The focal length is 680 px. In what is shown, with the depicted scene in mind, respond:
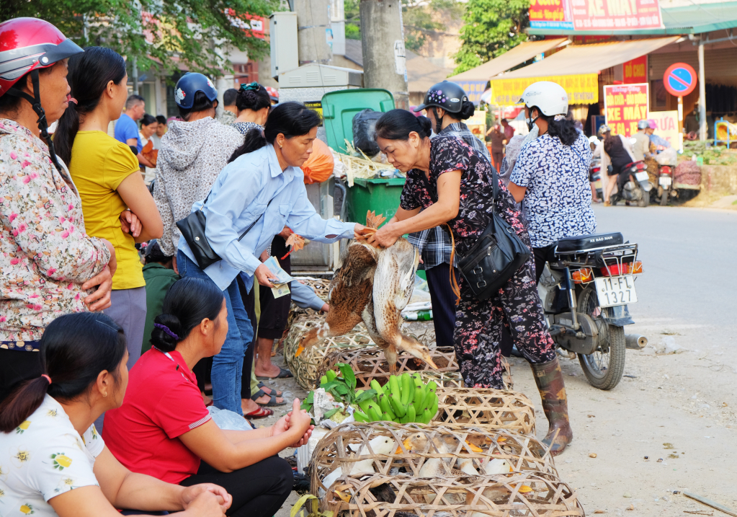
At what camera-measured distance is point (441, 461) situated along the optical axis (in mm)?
2469

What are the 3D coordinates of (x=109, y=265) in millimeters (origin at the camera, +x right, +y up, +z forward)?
(-983, -27, 2586)

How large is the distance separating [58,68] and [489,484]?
2.05m

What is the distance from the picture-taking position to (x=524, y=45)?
932 inches

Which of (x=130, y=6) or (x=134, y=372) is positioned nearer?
(x=134, y=372)

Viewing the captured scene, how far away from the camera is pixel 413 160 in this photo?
337 cm

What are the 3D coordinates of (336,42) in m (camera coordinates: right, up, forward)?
(-1.35, 8.98, 28.42)

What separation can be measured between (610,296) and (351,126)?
3.72 metres

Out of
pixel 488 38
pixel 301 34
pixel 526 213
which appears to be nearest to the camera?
pixel 526 213

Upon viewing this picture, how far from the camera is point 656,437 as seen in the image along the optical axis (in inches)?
149

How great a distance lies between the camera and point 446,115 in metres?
4.49

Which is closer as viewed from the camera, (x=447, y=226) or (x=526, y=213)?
(x=447, y=226)

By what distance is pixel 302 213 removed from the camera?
3725 millimetres

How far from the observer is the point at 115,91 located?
2770 millimetres

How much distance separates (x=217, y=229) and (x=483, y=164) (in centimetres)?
133

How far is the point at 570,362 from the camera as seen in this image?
5.24 metres

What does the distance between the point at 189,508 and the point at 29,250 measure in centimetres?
98

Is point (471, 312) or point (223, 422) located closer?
point (223, 422)

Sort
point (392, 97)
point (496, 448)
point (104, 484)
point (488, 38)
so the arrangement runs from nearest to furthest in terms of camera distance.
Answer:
point (104, 484) < point (496, 448) < point (392, 97) < point (488, 38)

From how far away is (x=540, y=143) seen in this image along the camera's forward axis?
445cm

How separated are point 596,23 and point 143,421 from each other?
822 inches

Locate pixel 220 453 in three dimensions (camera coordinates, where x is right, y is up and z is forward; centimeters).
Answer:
(-51, -67, 235)

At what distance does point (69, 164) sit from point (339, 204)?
12.6ft
